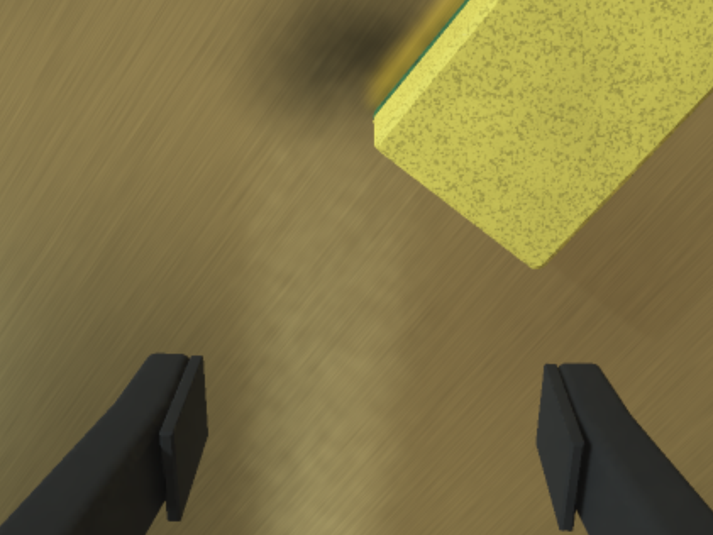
Prompt: The spot at (x=405, y=325) closer than the sponge at (x=574, y=56)?
Response: no

Prompt: What's the 3D distance the sponge at (x=574, y=56) to the spot at (x=630, y=407)? No need to be exact. Tell me briefly.
Response: They're about 15 centimeters apart.

Prompt: What's the distance from my viewpoint to the spot at (x=627, y=285)? No need to be exact. Tell me briefly.
Response: Roughly 30 centimeters from the viewpoint.

